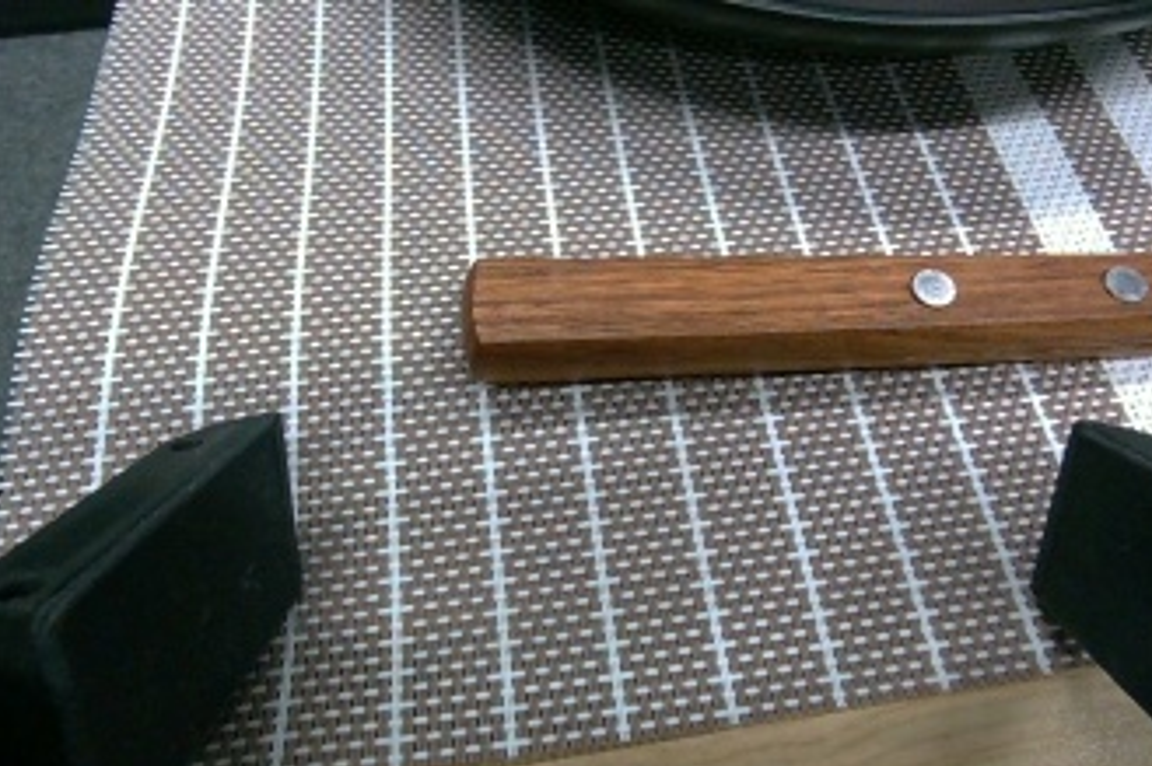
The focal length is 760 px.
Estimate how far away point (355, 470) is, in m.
0.100
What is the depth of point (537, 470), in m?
0.101
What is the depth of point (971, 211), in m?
0.121
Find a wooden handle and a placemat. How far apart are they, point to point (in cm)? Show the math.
Wooden handle: at (670, 316), depth: about 9.7 cm
Placemat: at (628, 561), depth: about 9.6 cm
Gap across the image: about 3.2 cm
Depth gap = 9.7 - 9.6 = 0.1 cm
Total distance = sqrt(gap across the image^2 + depth gap^2) = sqrt(3.2^2 + 0.1^2) = 3.2 cm
